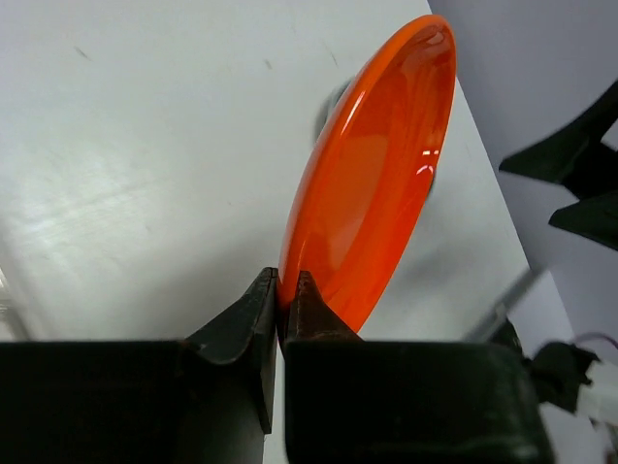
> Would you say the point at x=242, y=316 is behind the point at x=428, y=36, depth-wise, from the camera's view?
no
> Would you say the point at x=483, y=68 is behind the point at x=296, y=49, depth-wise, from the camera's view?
yes
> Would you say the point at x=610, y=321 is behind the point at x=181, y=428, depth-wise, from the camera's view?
yes
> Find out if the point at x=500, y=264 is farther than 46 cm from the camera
yes
